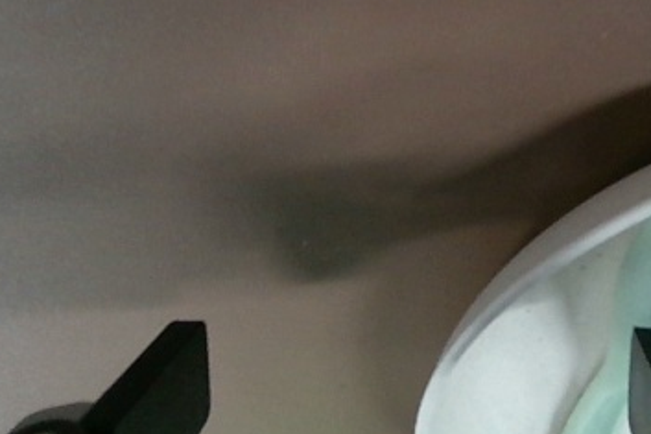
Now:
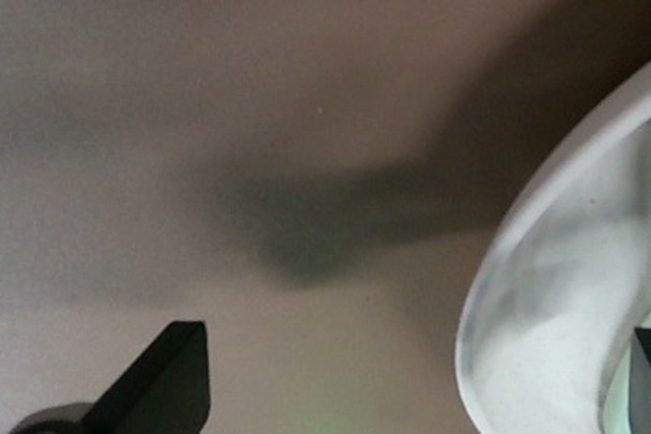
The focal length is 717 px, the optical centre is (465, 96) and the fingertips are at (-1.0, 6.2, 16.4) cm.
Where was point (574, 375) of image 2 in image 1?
out of view
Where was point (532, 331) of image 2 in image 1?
[481, 413]
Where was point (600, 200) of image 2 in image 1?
[534, 310]
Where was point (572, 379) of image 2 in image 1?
out of view
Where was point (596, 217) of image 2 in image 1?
[532, 322]
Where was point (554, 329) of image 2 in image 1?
[500, 411]
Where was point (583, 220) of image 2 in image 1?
[522, 325]
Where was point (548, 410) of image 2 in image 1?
out of view
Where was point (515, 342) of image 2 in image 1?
[467, 423]
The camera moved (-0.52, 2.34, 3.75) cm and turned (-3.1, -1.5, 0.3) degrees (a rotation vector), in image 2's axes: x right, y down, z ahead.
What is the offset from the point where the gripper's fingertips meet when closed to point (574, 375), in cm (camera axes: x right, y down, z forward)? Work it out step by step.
In image 1: out of view, so can't triangulate
Depth by eye ~ 18.3 cm
Right of the camera = (x - centre x) * depth / focal length = (574 - 465) * 18.3 / 717 = 2.8 cm
Down from the camera = (y - centre y) * depth / focal length = (375 - 96) * 18.3 / 717 = 7.1 cm
From the fingertips = (right, down, depth) - fingertips = (2.8, 7.1, 18.3) - (-1.0, 6.2, 16.4) = (3.8, 0.9, 1.9) cm
Between the fingers? no
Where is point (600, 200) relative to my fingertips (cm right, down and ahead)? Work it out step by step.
In image 1: (534, 310)
Lens distortion: small
With the camera's turn undone = (534, 310) rotated by (3.1, 1.5, -0.3) degrees = (553, 269)
Disparity in y = 269 - 200 = 69 px
Pixels from centre = 269 - 96 = 173 px
Depth = (focal length * move down - pixels from centre * move ahead) / disparity = (717 * 2.34 - 173 * 3.75) / 69 = (1677.78 - 648.75) / 69 = 1029.03 / 69 = 14.9 cm
Right of the camera = (x - centre x) * depth / focal length = (600 - 465) * 14.9 / 717 = 2.8 cm
Down from the camera = (y - centre y) * depth / focal length = (200 - 96) * 14.9 / 717 = 2.2 cm
From the fingertips = (right, down, depth) - fingertips = (2.8, 2.2, 14.9) - (-1.0, 6.2, 16.4) = (3.8, -4.0, -1.5) cm
Between the fingers? no
